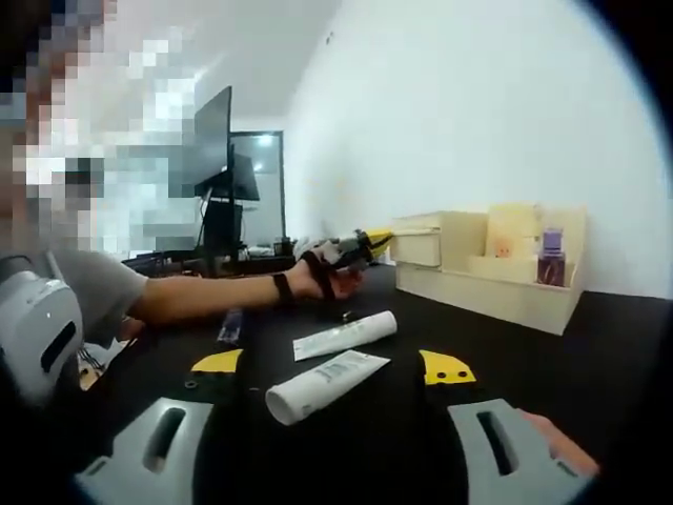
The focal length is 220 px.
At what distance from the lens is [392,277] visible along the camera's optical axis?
578 millimetres

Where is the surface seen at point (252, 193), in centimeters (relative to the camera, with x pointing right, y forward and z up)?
(-55.0, 140.2, 40.1)

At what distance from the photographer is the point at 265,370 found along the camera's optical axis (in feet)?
0.584

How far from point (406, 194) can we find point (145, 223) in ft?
8.583

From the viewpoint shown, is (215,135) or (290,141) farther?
(290,141)

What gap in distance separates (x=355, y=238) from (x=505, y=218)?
281 mm

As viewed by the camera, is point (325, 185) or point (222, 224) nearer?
point (222, 224)

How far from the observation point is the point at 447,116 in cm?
46.7

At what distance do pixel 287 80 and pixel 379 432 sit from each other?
2516 mm

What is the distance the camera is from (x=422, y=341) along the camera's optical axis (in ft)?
0.700

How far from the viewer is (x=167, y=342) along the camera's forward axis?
0.705 feet

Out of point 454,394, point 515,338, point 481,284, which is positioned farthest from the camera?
point 481,284

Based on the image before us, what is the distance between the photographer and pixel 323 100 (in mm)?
1244

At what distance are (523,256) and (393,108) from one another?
2.199 ft

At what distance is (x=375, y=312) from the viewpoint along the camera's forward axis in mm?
319

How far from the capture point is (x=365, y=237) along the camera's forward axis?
392 mm

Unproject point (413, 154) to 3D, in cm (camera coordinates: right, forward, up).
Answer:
(25.0, 62.3, 30.9)

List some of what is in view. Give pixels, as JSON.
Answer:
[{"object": "black bench", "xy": [589, 347]}, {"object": "small purple bottle", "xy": [551, 256]}]
